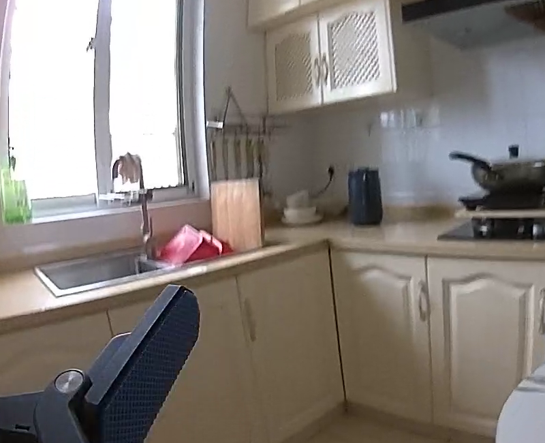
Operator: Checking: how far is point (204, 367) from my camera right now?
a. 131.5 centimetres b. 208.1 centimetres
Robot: a
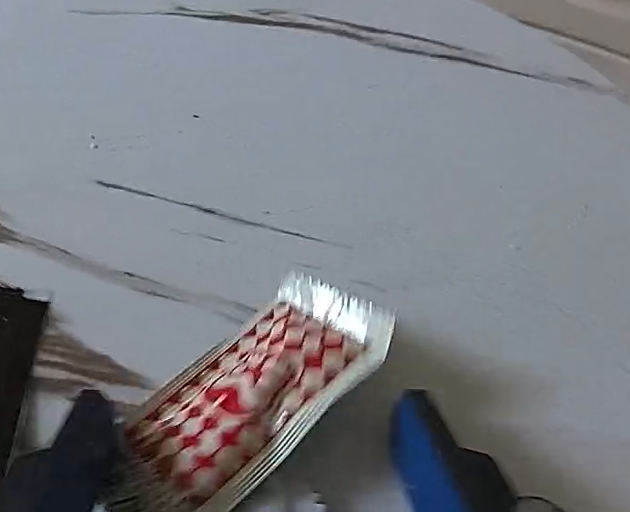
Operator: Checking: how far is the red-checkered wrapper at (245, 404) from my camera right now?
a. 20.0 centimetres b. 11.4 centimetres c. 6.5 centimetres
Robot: b
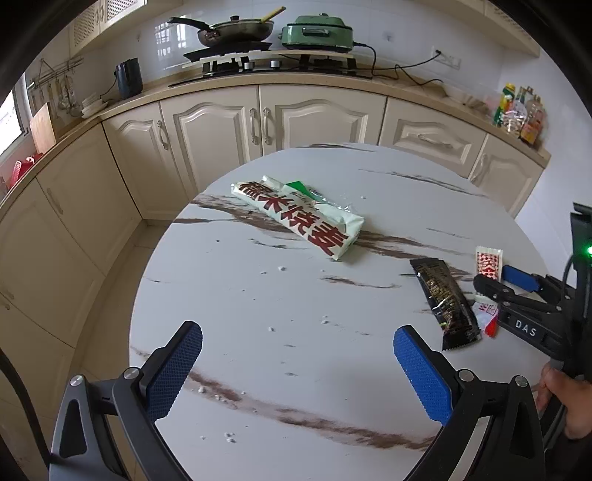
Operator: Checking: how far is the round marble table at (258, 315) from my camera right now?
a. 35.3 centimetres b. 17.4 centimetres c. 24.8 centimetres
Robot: b
